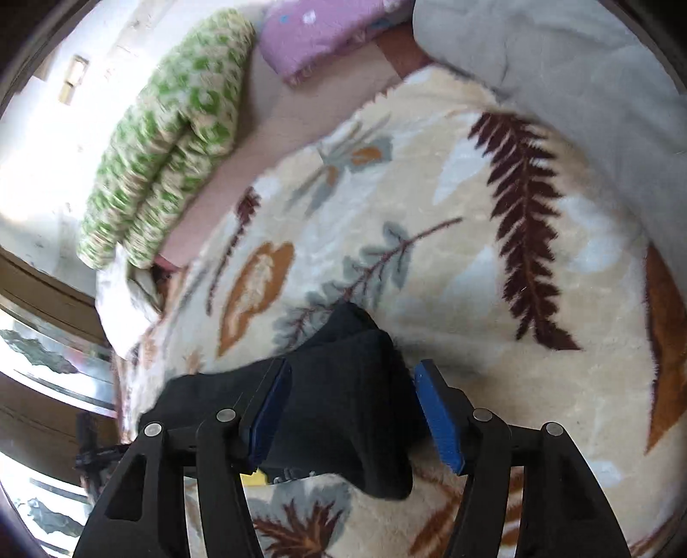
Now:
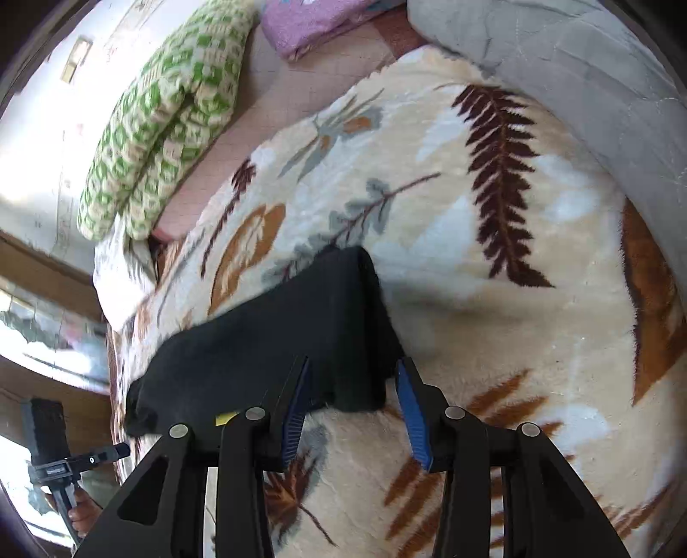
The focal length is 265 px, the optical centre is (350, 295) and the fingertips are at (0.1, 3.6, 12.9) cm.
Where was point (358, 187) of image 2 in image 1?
[373, 231]
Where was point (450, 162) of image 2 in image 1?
[472, 205]
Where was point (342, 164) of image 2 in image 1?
[353, 201]
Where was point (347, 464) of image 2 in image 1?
[372, 518]
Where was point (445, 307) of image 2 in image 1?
[471, 371]
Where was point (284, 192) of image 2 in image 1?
[291, 229]
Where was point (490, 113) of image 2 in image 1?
[510, 146]
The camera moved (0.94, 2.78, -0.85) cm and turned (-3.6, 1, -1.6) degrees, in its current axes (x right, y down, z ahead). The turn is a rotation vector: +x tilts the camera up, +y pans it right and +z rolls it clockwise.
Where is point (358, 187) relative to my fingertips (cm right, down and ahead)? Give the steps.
In image 1: (373, 231)
Lens distortion: too large to triangulate
Depth by eye ≈ 21.3 cm
Right of the camera ≈ 0.7 cm
Down from the camera ≈ -9.2 cm
Offset = (right, down, depth) − fingertips = (0.7, -9.2, 21.3) − (0.1, 3.6, 12.9) = (0.6, -12.8, 8.4) cm
Between the fingers? no
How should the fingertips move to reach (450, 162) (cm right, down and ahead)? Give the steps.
In image 1: (472, 205)
Lens distortion: too large to triangulate
Depth by eye ≈ 16.6 cm
Right of the camera ≈ 7.3 cm
Down from the camera ≈ -9.7 cm
Offset = (right, down, depth) − fingertips = (7.3, -9.7, 16.6) − (0.1, 3.6, 12.9) = (7.2, -13.3, 3.7) cm
Between the fingers? no
